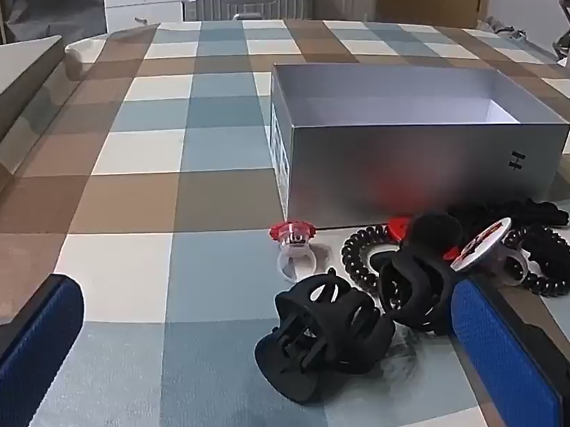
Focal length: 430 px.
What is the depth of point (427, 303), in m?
0.156
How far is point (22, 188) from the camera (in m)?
0.265
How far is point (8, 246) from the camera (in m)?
0.215
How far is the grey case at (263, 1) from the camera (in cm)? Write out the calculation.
Actual size ≈ 46.5 cm
Edges: (184, 3), (312, 0)
Size in the image = √((312 - 184)² + (3 - 0)²) = 128 px
Depth = focal length × actual size / size in the image = 430 × 46.5 / 128 = 156.2 cm
